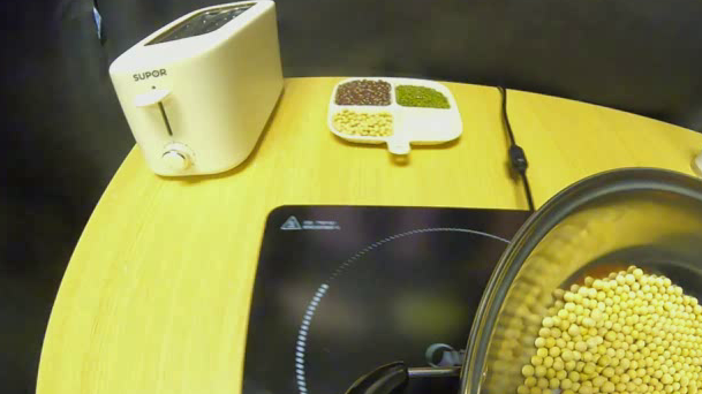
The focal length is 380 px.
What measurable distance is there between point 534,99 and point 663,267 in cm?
40.0

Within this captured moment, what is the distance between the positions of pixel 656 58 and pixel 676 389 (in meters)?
0.574

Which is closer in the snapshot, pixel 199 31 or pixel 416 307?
pixel 416 307

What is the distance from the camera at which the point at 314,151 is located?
402mm

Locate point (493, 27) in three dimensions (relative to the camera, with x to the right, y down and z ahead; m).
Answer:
(0.183, -0.282, 0.441)

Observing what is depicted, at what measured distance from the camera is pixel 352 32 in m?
0.479

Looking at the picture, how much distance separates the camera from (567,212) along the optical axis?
0.495 ft

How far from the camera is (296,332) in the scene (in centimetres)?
20.5

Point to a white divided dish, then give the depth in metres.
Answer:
(394, 113), 0.431 metres

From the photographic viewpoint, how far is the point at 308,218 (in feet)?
0.883

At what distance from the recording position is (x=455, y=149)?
40.3 centimetres

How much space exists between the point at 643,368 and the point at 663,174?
12.8 centimetres

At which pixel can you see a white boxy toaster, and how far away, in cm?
(199,83), 28.9 cm

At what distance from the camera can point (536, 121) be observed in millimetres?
452

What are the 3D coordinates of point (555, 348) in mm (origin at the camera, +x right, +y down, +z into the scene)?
(108, 90, 159)

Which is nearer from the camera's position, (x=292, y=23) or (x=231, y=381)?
(x=231, y=381)

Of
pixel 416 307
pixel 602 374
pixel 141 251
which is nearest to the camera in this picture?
pixel 602 374

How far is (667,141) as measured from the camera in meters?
0.447

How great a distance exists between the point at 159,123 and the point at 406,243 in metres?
0.259

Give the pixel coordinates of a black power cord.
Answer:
(515, 152)

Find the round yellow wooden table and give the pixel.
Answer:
(160, 286)
